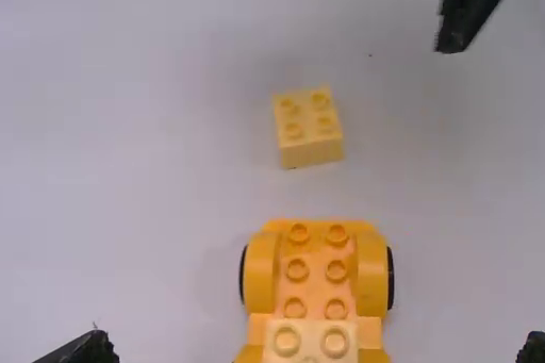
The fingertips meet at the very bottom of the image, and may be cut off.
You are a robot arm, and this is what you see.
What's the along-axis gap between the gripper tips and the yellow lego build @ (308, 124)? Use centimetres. I'd say 13.7 cm.
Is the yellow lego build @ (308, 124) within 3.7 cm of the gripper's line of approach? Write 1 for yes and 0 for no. 1
